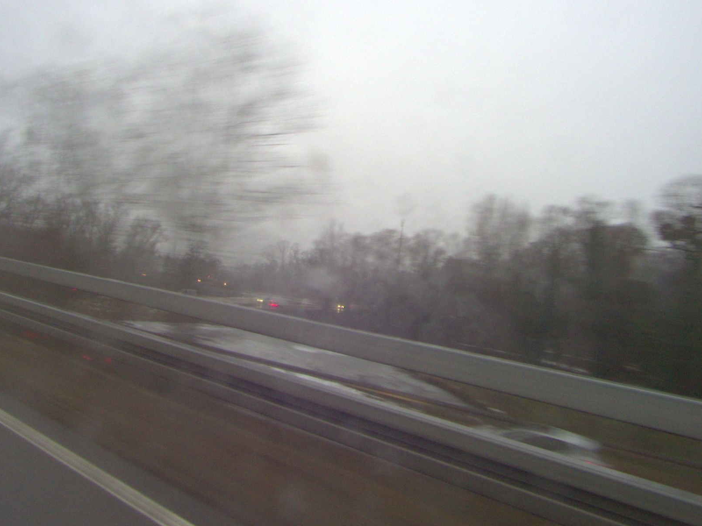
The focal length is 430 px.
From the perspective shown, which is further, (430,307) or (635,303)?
(430,307)

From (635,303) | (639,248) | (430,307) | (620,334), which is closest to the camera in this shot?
(620,334)

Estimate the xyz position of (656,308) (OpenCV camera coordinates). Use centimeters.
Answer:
(2467, 359, 3628)

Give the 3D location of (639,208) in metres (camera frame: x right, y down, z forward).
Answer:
(26.17, -4.69, 40.82)

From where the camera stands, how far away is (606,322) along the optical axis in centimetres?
4306

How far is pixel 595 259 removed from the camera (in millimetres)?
44176

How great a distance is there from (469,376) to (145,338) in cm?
4643

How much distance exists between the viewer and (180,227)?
402 inches

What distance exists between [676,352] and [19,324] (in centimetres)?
4546

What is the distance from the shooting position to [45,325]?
4703 mm

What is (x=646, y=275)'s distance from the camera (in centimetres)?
4444

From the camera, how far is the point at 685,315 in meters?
37.1

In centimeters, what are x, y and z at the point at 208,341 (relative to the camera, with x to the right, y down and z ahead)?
(-356, 188, 1060)

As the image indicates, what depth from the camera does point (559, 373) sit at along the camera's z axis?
52.0 meters

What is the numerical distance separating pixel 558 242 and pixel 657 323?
43.6ft

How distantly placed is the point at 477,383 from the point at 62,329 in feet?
155

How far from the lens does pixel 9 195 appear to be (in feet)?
51.2

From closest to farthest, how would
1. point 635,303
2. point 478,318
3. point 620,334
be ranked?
point 620,334
point 635,303
point 478,318

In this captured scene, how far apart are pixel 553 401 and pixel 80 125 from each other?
135ft

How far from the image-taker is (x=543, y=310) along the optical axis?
53.8 meters

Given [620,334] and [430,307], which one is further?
[430,307]

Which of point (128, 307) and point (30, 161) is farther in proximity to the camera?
point (30, 161)

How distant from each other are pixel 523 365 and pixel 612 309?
19925 millimetres
